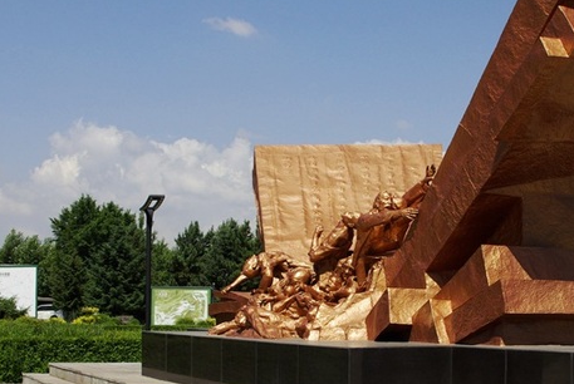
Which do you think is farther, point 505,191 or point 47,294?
point 47,294

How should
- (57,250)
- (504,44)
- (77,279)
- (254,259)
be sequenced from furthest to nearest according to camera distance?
(57,250) → (77,279) → (254,259) → (504,44)

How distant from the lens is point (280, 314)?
428 inches

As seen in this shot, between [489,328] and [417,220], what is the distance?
4.95ft

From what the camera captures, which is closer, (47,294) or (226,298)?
(226,298)

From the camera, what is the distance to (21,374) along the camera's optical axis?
1681 centimetres

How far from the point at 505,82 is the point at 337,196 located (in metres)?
5.61

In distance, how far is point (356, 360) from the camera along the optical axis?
7515 mm

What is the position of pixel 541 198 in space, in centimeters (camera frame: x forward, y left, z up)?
(813, -217, -6)

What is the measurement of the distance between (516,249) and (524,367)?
121 centimetres

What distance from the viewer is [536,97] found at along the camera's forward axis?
23.3 feet

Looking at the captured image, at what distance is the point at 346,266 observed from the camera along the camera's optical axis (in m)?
10.6

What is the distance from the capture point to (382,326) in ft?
29.5

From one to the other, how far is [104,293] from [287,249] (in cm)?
3604

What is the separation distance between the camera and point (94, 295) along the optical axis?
4732cm

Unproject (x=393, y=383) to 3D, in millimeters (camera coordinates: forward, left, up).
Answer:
(7680, -861, -1546)

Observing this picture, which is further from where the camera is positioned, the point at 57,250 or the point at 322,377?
the point at 57,250

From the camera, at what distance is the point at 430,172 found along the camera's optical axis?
10.3 meters

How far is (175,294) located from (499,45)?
20.5m

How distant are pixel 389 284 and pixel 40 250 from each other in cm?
5958

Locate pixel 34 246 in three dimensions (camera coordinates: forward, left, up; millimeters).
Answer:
(68439, 17609, -3865)

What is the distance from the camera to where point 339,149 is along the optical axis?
13.2 metres

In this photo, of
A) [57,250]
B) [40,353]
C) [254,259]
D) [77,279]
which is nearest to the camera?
[254,259]
